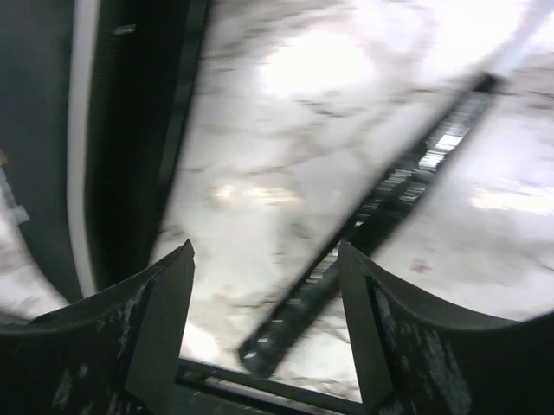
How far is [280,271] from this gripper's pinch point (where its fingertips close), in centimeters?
7.0

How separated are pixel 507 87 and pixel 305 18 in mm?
97

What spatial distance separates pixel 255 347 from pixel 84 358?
6.38 inches

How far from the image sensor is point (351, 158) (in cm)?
17.8

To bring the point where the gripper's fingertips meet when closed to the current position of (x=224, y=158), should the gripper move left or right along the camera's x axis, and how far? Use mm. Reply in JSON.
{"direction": "left", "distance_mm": 27}

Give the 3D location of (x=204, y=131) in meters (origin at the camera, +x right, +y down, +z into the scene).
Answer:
(-0.045, -0.046, 0.203)

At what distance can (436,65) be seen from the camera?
152 mm

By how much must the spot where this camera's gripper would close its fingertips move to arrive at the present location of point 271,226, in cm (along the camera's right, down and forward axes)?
(0.1, -0.9, 5.9)

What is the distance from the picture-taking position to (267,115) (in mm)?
187

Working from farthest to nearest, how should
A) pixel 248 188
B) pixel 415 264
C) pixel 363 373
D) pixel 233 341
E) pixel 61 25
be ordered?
pixel 233 341 > pixel 248 188 > pixel 415 264 > pixel 61 25 > pixel 363 373

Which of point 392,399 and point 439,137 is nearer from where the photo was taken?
point 392,399

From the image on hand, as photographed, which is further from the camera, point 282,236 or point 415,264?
point 282,236

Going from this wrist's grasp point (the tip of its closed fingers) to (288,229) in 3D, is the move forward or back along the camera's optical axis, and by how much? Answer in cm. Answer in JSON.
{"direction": "forward", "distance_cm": 5.5}

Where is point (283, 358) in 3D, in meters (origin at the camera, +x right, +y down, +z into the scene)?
(0.003, 0.092, 0.208)

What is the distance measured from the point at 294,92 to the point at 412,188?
0.078 m

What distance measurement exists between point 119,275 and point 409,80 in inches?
7.76

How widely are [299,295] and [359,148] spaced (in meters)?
0.089

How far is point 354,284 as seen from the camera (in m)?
0.121

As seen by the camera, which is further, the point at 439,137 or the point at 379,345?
the point at 439,137

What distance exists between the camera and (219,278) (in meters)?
0.236

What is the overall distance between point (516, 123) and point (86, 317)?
0.578 feet

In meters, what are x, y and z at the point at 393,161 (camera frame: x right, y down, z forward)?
(0.058, -0.024, 0.171)

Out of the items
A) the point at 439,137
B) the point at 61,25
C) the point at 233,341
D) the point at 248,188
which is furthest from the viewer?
the point at 233,341

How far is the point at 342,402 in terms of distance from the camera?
9.21 inches

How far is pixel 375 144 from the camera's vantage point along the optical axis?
172 millimetres

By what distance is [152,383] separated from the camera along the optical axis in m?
0.100

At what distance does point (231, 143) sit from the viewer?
0.200 m
